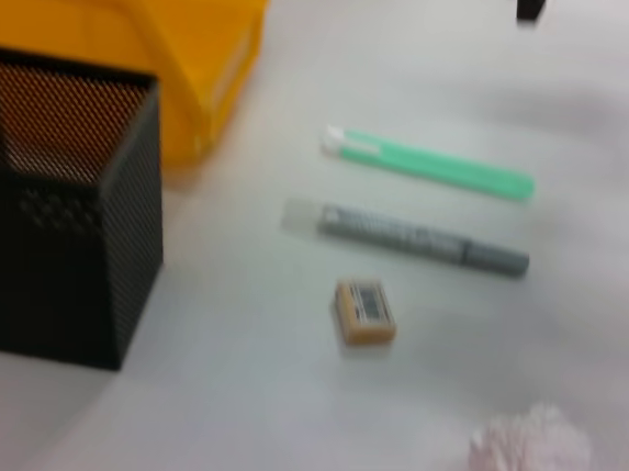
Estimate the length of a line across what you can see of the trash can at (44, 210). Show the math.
True size ≈ 12.3 cm
Edges: (44, 56), (44, 357)
Size in the image = 357 − 56 = 301 px
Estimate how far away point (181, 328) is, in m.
0.309
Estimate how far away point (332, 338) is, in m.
0.314
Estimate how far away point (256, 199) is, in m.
0.379
